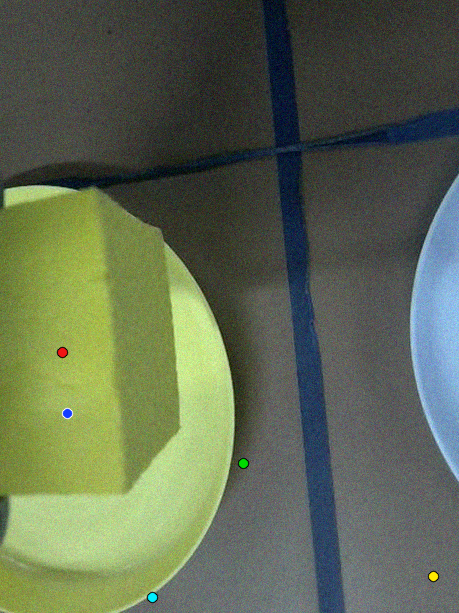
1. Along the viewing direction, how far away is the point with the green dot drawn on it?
The estimated depth of the point with the green dot drawn on it from the camera is 23.1 cm.
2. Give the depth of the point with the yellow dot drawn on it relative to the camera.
From the viewpoint of this photo, the point with the yellow dot drawn on it is 20.8 cm away.
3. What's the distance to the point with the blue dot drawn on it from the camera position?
From the viewpoint of this photo, the point with the blue dot drawn on it is 10.5 cm away.
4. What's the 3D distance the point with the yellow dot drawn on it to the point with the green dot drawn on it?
The real-world distance between the point with the yellow dot drawn on it and the point with the green dot drawn on it is approximately 8.7 cm.
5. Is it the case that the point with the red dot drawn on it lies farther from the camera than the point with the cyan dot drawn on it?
No.
